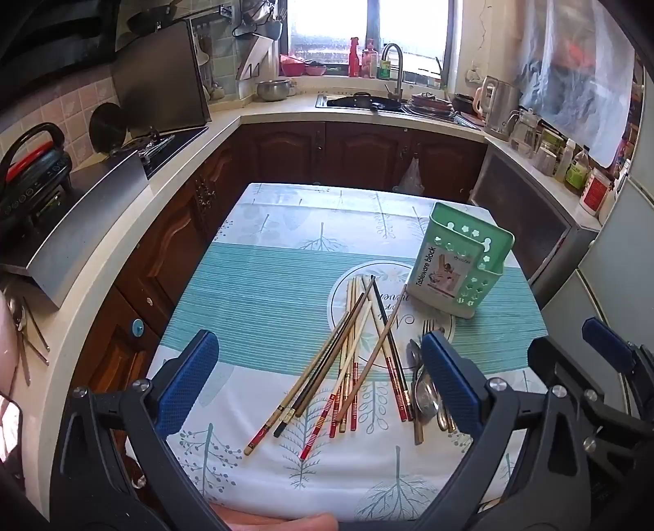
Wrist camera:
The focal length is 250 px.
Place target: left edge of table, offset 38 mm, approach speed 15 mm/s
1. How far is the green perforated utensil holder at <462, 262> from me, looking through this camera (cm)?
35.1 cm.
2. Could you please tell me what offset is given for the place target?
The offset given for the place target is 38 mm.
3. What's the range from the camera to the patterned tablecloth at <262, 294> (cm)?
43.8 cm.
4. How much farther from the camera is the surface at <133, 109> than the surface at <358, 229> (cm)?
The gap is 12.9 cm.
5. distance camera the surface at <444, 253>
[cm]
I'd say 35.9 cm.
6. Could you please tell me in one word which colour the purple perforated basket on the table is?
Green
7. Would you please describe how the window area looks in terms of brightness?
The window is very bright and looks washed out by the daylight.
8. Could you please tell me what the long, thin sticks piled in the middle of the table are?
They are chopsticks.
